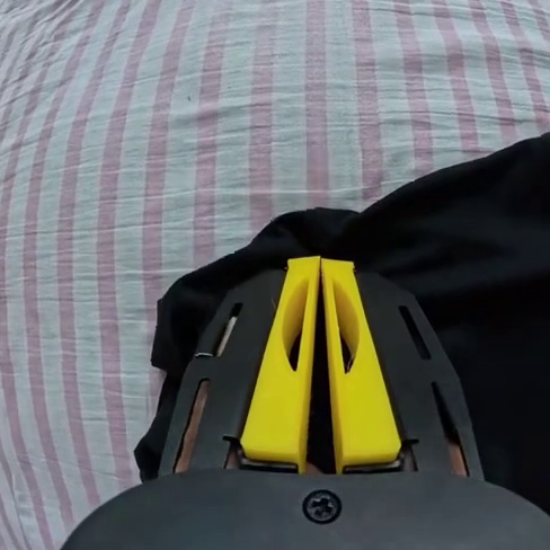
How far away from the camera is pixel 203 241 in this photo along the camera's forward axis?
0.213 meters

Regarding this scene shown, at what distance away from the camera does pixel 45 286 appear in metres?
0.226

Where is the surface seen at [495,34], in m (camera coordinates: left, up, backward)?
(-0.194, 0.220, -0.191)

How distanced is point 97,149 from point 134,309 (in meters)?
0.131

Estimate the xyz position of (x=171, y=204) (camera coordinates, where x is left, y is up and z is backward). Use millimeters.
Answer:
(73, 49, -216)

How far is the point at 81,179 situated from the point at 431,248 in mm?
266

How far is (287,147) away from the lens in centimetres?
20.9

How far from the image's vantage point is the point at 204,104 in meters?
0.216

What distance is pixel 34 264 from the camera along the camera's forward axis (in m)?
0.228

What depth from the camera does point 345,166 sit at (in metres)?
0.204

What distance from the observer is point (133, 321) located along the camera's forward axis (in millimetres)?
217

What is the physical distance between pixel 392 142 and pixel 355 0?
14.6cm

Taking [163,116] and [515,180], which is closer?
[515,180]

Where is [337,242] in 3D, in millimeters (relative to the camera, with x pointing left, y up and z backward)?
(-39, 20, -195)

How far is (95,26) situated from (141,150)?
183 millimetres

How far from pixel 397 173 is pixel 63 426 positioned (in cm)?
32.9

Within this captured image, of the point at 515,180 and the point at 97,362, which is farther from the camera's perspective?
the point at 97,362

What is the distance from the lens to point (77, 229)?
22.4 centimetres

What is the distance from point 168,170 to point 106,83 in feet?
0.383

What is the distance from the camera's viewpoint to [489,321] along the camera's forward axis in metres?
0.183
